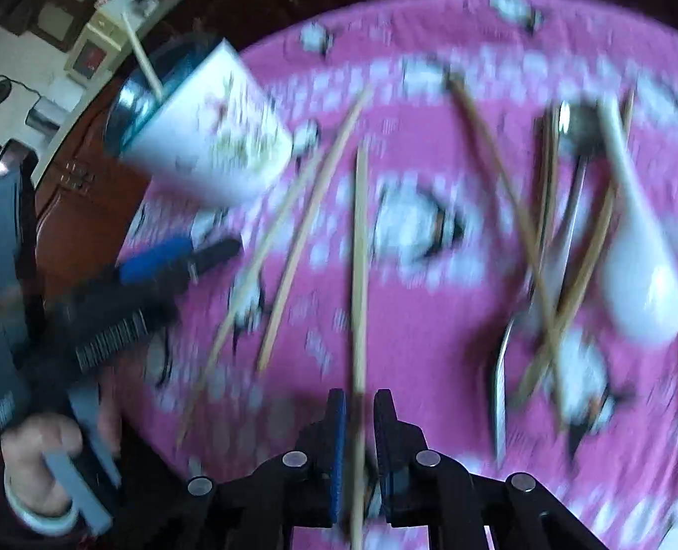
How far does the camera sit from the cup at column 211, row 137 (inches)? The depth is 6.9 in.
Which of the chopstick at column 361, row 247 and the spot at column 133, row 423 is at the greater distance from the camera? The spot at column 133, row 423 is farther.
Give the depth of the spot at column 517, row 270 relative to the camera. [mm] Estimated at 127 mm.
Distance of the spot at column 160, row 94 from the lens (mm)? Close to 147 mm.
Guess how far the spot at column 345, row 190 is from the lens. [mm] Its depth is about 196 mm.
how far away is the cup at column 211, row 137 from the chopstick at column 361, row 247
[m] Around 0.122 m.
